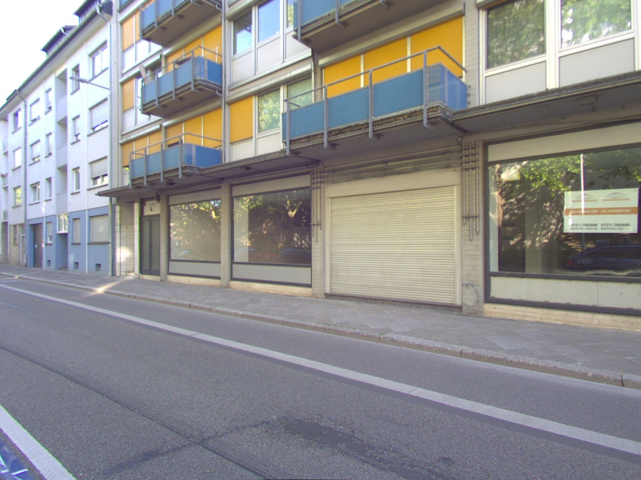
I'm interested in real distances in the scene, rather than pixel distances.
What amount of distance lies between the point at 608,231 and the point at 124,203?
18.0 m

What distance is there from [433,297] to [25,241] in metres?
30.6

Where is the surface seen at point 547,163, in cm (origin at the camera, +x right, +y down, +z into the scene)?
(443, -145, 800)

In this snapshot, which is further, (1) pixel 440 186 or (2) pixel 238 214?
(2) pixel 238 214

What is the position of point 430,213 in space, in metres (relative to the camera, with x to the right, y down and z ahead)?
(2.36, -0.57, 8.72)

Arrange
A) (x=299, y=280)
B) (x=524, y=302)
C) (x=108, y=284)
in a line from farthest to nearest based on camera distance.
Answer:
(x=108, y=284), (x=299, y=280), (x=524, y=302)

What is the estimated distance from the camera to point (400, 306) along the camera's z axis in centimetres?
910

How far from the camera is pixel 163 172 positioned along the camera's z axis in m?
12.9

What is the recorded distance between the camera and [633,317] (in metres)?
6.54

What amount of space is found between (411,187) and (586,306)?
388 cm

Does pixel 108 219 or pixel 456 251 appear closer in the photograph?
pixel 456 251

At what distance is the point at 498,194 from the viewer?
8376 mm

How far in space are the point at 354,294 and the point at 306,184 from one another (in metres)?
3.23

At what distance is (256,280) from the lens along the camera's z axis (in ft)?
40.1

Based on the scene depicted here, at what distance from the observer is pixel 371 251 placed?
31.6 ft

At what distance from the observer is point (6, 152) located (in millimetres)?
32514

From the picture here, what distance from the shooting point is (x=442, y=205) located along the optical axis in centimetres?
854

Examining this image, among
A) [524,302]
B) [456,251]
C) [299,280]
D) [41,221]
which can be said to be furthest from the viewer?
[41,221]

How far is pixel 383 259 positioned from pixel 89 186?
58.7 feet

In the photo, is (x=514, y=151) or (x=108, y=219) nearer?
(x=514, y=151)

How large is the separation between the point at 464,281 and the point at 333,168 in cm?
424

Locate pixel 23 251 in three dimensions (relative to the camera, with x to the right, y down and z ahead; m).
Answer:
(-22.72, 0.80, 29.62)

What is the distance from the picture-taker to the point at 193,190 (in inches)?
563
